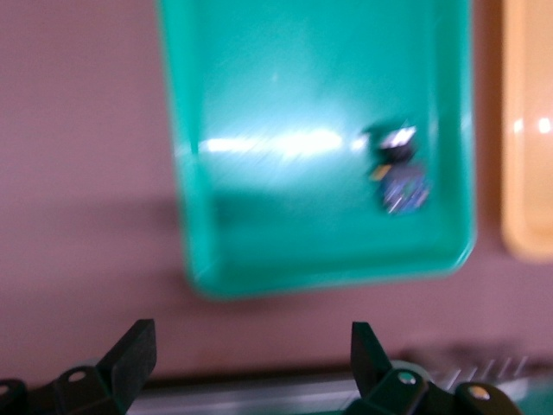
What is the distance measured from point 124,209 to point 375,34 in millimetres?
272

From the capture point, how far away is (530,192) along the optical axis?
1.050 feet

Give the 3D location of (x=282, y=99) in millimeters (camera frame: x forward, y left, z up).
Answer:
(296, -3, 97)

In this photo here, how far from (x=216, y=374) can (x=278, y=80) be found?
0.279 meters

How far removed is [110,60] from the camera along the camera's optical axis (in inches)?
11.09

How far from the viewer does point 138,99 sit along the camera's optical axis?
11.29 inches

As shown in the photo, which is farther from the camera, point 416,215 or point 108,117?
point 416,215

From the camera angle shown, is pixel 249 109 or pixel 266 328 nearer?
pixel 249 109

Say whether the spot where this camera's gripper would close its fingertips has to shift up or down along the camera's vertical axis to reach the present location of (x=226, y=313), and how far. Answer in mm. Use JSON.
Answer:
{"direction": "down", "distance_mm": 38}

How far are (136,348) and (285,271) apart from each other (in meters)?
0.185

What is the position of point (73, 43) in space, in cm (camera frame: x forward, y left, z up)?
(27.8, 17.2, 13.9)

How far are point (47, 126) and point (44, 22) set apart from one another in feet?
0.277

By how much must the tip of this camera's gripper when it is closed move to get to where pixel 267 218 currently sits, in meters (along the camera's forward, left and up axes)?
(0.143, -0.001, 0.051)

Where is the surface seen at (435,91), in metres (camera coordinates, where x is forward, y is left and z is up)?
(0.300, -0.142, 0.106)

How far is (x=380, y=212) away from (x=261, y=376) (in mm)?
195

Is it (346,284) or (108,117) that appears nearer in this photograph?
(108,117)

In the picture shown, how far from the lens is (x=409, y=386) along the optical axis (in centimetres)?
10.0

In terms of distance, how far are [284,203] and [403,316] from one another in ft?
0.531

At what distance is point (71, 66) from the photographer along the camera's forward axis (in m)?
0.280

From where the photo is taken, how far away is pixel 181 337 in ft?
1.025

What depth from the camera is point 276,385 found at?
0.286 m

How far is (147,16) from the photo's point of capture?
280 millimetres

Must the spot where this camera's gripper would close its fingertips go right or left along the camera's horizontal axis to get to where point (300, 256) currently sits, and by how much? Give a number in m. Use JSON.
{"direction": "right", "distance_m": 0.031}

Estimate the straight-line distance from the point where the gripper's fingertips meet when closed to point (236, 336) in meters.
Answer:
0.167

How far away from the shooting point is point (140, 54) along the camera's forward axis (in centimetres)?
28.3
